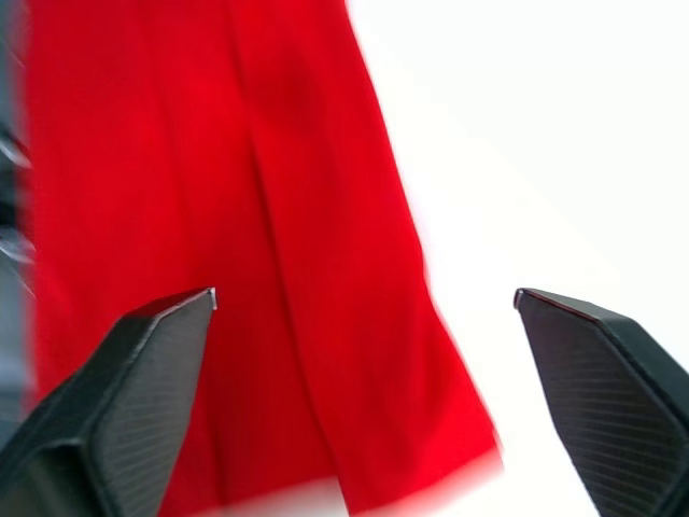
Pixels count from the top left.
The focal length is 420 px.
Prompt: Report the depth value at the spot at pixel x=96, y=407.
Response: About 5.6 cm from the camera.

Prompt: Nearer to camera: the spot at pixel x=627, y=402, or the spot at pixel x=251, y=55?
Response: Should be the spot at pixel x=627, y=402.

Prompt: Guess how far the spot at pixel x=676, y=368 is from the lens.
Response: Around 6.3 cm.

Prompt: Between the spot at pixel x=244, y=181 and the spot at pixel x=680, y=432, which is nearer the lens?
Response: The spot at pixel x=680, y=432 is nearer the lens.

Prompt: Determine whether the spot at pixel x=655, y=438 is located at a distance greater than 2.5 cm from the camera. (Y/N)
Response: Y

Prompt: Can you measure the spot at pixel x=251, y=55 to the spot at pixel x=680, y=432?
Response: Approximately 21.4 cm.

